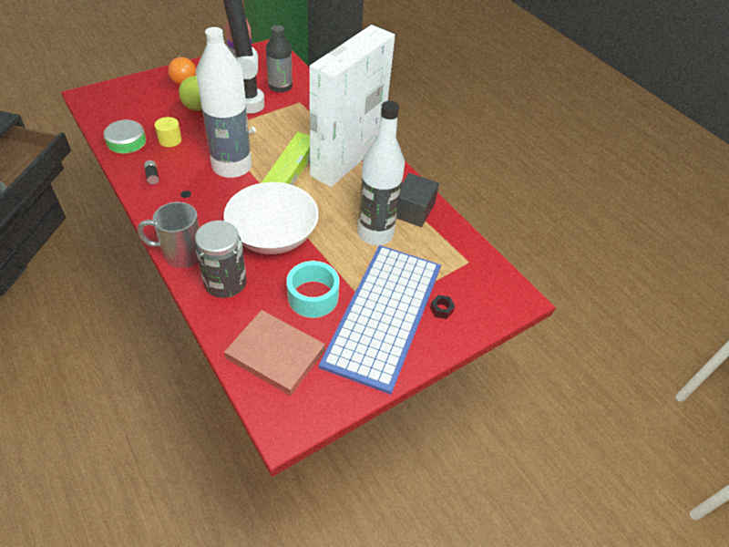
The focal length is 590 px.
In this picture, how far from the camera is the nut near (440, 311) in metres?
Its depth is about 1.06 m.
I'd like to know the distance between point (297, 116) and the nut near (440, 311). (Unit: metres)
0.67 m
How do point (189, 341) and the bottle near (223, 107) compare, which is closer to the camera?
Looks like the bottle near (223, 107).
Measure how far the bottle near (223, 107) and the keyboard near (381, 320) are from each other. (Unit: metres)
Best guess: 0.52 m.
Distance, point (246, 199) to point (399, 219) in metres?
0.32 m
Please report the distance between the lens and the keyboard near (381, 320). (Unit: metres)
1.04 m.
Measured from the camera, is point (246, 199) farther than point (297, 116)? (yes/no)
No
